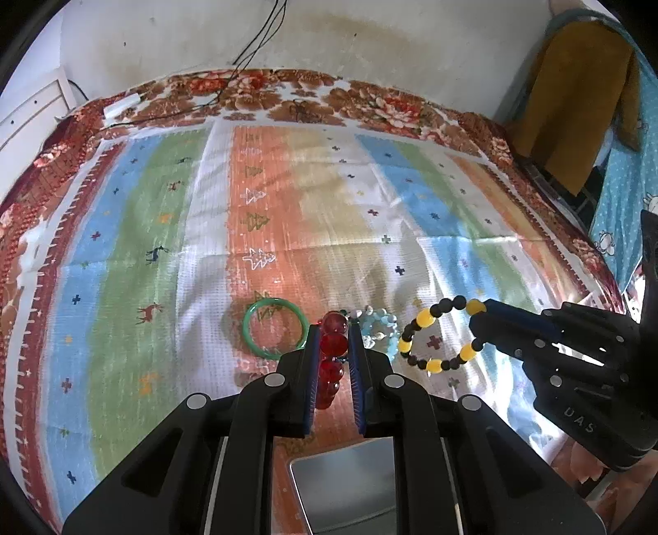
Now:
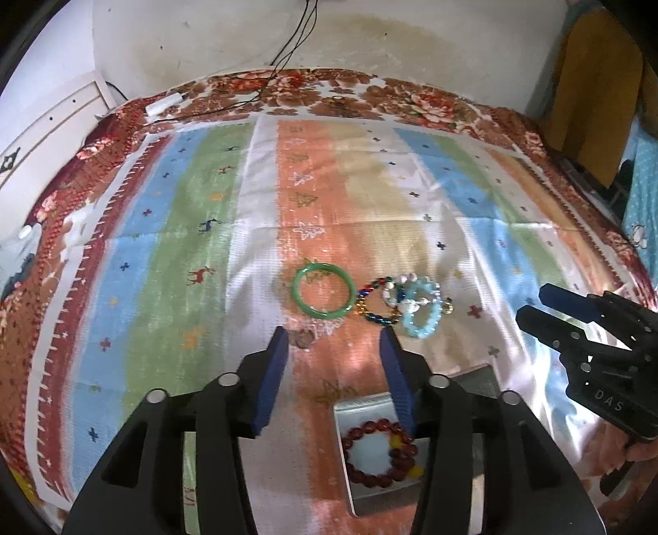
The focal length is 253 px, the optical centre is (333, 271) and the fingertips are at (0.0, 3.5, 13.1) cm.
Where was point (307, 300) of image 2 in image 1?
[258, 339]
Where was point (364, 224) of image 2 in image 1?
[319, 249]
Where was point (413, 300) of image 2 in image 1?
[369, 335]
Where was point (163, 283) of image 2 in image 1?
[113, 320]
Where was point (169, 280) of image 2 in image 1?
[119, 317]
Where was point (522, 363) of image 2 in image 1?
[483, 391]
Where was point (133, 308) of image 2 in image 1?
[87, 348]
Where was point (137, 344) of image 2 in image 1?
[95, 387]
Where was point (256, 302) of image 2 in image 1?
[206, 344]
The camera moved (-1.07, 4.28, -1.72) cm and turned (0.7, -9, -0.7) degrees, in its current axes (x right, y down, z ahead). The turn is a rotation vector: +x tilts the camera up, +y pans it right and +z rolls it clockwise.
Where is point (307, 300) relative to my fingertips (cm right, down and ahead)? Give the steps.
Same point in image 1: (258, 339)
Lens distortion: too large to triangulate
Depth ≈ 27.8 cm
Right of the camera = (x − centre x) × depth ÷ focal length = (307 − 333) × 27.8 ÷ 253 = -2.9 cm
Down from the camera = (y − centre y) × depth ÷ focal length = (300 − 271) × 27.8 ÷ 253 = 3.2 cm
Offset = (right, down, depth) − fingertips = (-2.9, 3.2, 27.8) − (0.0, 3.5, 13.1) = (-2.9, -0.3, 14.7) cm
Between the fingers? no
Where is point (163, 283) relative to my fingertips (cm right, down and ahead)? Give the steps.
Same point in image 1: (113, 320)
Lens distortion: too large to triangulate
Depth ≈ 26.2 cm
Right of the camera ≈ -21.1 cm
Down from the camera ≈ 1.4 cm
Offset = (right, down, depth) − fingertips = (-21.1, 1.4, 26.2) − (0.0, 3.5, 13.1) = (-21.1, -2.1, 13.1) cm
Between the fingers? no
